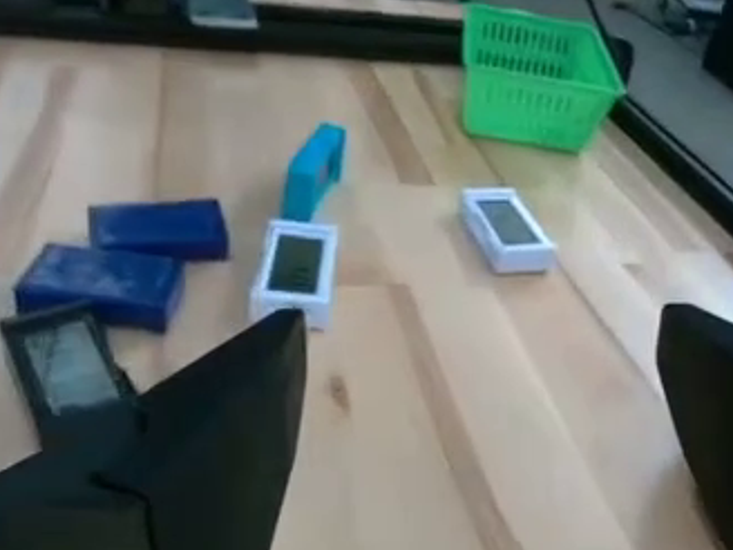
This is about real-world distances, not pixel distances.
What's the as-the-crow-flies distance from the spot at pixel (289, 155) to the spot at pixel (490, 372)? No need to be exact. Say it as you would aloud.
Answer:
eight inches
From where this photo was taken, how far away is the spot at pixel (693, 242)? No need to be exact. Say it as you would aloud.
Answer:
seventeen inches
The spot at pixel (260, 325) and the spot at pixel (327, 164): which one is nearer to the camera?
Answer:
the spot at pixel (260, 325)
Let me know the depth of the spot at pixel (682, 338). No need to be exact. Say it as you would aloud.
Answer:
four inches
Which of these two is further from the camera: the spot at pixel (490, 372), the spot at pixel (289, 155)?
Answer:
the spot at pixel (289, 155)
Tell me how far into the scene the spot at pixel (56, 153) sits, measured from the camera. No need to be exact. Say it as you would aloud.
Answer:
seventeen inches
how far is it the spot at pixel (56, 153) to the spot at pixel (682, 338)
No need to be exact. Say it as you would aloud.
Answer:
sixteen inches
